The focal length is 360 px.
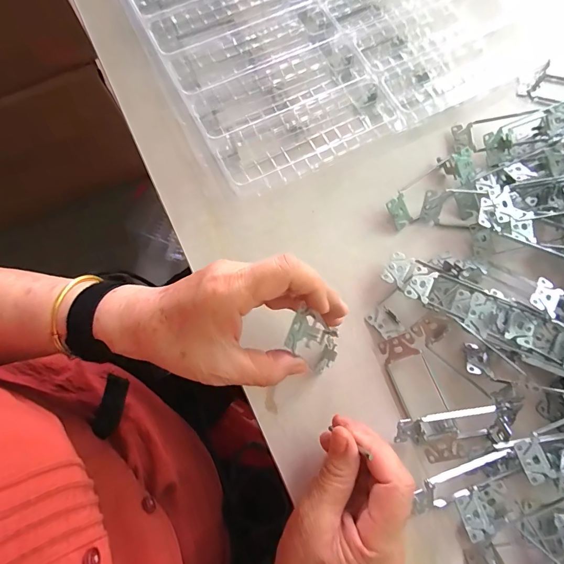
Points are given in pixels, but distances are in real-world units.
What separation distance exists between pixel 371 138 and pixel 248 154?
11.9 centimetres

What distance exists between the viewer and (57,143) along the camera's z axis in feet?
3.130

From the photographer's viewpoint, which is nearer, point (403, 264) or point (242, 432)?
point (403, 264)

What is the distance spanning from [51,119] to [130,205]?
0.345 meters

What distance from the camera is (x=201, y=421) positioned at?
44.9 centimetres

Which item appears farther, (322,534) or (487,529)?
(487,529)

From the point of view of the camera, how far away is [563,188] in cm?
34.5

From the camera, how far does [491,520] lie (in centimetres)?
28.2

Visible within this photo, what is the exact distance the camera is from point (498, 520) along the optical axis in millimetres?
282

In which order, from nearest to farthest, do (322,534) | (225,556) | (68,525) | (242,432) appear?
1. (68,525)
2. (322,534)
3. (225,556)
4. (242,432)

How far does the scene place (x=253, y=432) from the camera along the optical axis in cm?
55.8

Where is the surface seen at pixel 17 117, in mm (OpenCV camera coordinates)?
(-632, -392, 857)

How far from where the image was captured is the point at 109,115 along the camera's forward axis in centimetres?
91.8

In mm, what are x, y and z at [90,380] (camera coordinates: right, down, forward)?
(-192, 99, 360)

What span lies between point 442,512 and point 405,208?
0.879ft

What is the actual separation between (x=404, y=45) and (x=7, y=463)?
0.474 metres

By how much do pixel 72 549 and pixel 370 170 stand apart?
14.02 inches

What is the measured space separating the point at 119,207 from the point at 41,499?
1145 millimetres

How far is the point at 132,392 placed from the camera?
1.227 ft

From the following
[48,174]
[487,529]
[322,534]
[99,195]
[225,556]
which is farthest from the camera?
[99,195]

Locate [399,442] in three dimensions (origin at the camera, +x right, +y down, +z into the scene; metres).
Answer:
(0.102, 0.138, 0.310)

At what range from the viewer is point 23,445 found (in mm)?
186
